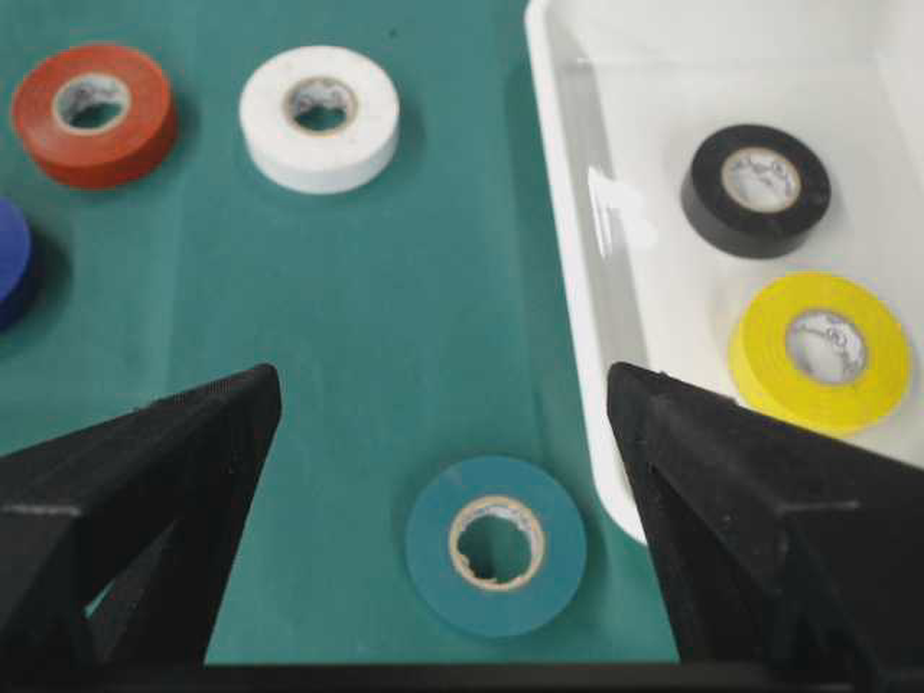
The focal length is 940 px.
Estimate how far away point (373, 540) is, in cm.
37.8
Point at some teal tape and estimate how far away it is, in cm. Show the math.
Position in the image: (493, 612)
Edge pixels: (432, 482), (560, 610)
Size in pixels = √((560 − 432)² + (610 − 482)²) = 181 px
True size ≈ 6.9 cm
Depth = focal length × true size ÷ size in pixels = 940 × 6.9 ÷ 181 = 35.8 cm
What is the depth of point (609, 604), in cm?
37.1
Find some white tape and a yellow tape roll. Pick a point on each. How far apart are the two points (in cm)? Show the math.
White tape: at (335, 80), depth ≈ 45.3 cm
Yellow tape roll: at (803, 314), depth ≈ 41.2 cm
Difference in the image plane ≈ 24.0 cm
Depth difference = 45.3 − 41.2 = 4.1 cm
Total distance = √(difference in the image plane² + depth difference²) = √(24.0² + 4.1²) = 24.3 cm
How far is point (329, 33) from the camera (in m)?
0.488
